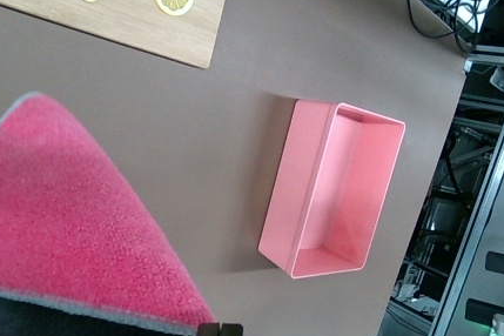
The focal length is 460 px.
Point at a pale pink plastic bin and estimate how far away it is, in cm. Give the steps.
Position in the image: (342, 147)
Edges: (304, 276), (352, 108)
Size in the image = √((352 - 304)² + (276 - 108)²) = 175 px
Real size ≈ 35.5 cm
Distance = focal length × real size / size in the image = 460 × 35.5 / 175 = 93.3 cm
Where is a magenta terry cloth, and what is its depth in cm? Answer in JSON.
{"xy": [39, 221], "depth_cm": 20.2}
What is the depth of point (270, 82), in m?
0.795
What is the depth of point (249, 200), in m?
0.840
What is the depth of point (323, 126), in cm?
82.0
